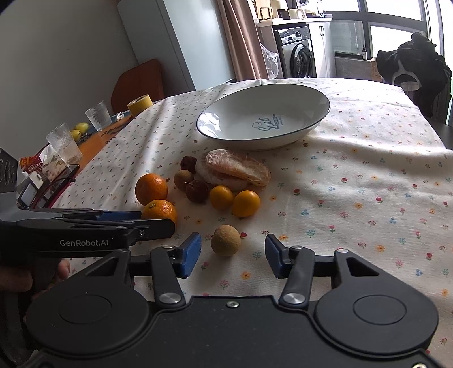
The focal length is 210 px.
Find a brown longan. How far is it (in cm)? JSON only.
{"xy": [226, 240], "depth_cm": 16.9}
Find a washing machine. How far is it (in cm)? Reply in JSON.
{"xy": [297, 53], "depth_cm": 152.8}
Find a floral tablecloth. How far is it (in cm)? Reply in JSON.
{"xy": [354, 175], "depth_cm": 20.7}
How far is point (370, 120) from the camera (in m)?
0.270
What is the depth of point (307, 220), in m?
0.186
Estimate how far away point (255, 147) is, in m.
0.254
